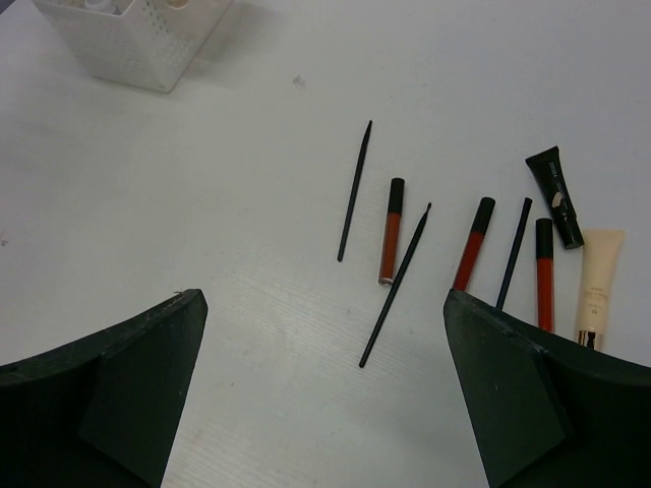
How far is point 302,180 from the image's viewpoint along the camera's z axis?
398 mm

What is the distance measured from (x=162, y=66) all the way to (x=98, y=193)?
15.8cm

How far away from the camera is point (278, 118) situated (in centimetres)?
43.5

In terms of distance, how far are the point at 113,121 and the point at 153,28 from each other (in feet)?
0.379

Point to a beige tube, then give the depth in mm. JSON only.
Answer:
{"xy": [598, 284], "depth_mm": 313}

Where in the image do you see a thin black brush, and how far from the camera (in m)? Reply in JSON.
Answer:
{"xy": [354, 191], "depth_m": 0.384}

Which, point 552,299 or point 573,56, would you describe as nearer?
point 552,299

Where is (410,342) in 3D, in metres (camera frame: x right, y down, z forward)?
(0.071, 0.080, 0.322)

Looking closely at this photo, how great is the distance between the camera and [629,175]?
36.2 centimetres

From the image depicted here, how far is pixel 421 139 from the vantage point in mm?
403

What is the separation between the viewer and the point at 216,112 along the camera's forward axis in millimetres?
449

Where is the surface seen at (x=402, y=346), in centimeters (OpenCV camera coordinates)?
(6.5, 8.3, 32.1)

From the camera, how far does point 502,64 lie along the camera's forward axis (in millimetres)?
434

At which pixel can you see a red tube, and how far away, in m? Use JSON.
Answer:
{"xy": [391, 231], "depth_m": 0.354}

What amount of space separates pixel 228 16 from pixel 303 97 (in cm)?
18.2

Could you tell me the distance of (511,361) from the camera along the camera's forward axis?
3.69 inches

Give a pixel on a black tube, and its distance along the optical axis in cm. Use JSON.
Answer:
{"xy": [555, 196], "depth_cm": 34.5}

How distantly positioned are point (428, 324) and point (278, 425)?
0.468 ft

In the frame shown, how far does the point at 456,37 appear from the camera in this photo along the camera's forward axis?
1.503 ft

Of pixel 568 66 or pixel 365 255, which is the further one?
pixel 568 66

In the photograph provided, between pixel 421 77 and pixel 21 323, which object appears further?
pixel 421 77
